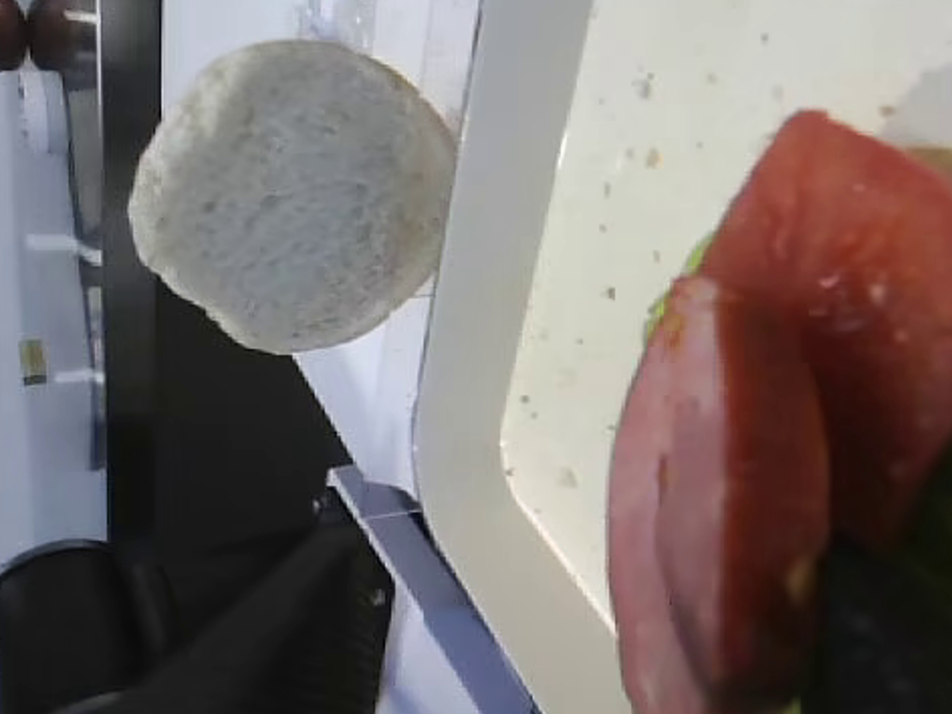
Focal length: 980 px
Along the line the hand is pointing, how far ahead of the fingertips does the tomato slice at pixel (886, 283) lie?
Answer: Approximately 2.2 cm.
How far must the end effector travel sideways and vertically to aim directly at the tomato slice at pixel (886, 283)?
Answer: Right: 3.9 cm, up: 3.4 cm.
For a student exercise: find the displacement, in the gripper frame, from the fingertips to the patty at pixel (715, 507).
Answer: Right: 1.4 cm, up: 1.6 cm, back: 0.4 cm.
